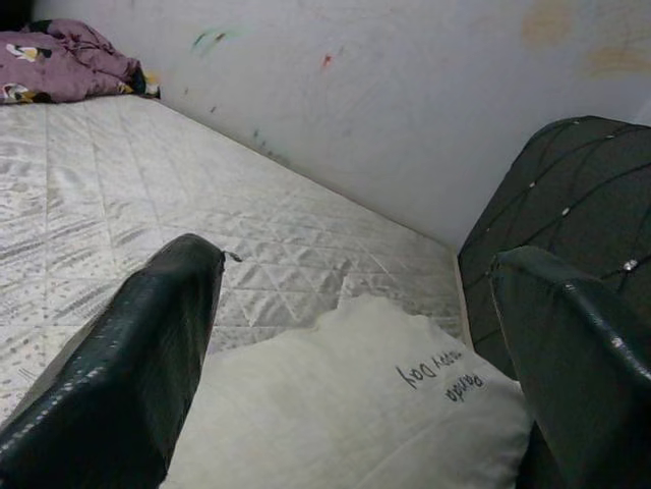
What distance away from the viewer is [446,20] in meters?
1.234

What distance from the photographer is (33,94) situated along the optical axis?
1.070 meters

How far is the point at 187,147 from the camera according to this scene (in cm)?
124.0

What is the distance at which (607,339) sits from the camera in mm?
65

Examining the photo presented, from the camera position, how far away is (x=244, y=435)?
34.0 centimetres

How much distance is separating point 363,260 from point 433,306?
0.208m

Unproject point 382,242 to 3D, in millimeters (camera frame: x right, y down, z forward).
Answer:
(165, 8, 1236)

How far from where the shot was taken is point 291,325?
2.408ft

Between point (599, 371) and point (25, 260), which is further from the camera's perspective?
point (25, 260)

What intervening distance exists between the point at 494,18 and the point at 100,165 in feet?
3.703

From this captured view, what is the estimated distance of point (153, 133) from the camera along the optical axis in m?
1.226

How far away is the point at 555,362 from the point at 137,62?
5.322 ft

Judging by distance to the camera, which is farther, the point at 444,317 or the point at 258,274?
the point at 444,317

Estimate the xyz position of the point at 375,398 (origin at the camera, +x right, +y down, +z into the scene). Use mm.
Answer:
(49, 158, 419)

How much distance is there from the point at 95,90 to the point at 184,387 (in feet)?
4.774

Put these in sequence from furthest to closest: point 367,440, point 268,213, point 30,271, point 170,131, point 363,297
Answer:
point 170,131 → point 268,213 → point 363,297 → point 30,271 → point 367,440

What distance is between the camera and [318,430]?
0.362 m

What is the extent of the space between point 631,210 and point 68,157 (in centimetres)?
106.1

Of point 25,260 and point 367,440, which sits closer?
point 367,440

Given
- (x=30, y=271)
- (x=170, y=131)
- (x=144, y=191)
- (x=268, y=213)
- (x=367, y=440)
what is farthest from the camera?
(x=170, y=131)

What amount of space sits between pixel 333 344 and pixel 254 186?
792mm

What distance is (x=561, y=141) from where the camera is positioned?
3.371ft

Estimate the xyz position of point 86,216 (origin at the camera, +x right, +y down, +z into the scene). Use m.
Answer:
(-0.435, -0.043, 0.755)
